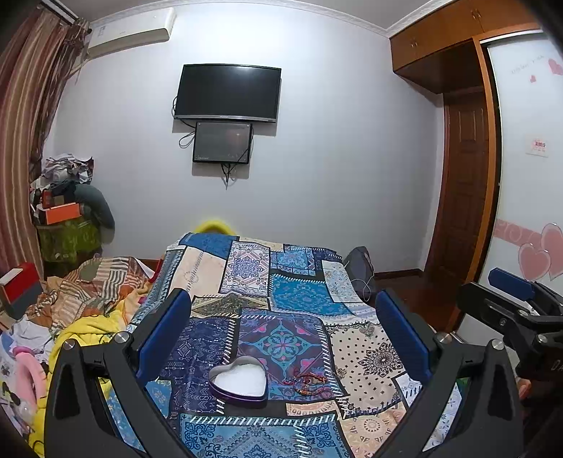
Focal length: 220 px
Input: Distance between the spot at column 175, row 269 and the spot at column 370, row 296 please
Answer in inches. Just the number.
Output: 54.7
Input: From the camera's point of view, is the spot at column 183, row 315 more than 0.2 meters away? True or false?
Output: false
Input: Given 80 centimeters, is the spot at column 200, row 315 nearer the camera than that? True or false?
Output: true
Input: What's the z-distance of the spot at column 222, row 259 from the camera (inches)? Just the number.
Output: 33.7
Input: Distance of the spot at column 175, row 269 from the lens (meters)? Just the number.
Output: 0.700
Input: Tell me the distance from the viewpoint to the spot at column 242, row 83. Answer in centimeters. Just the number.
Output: 131.3
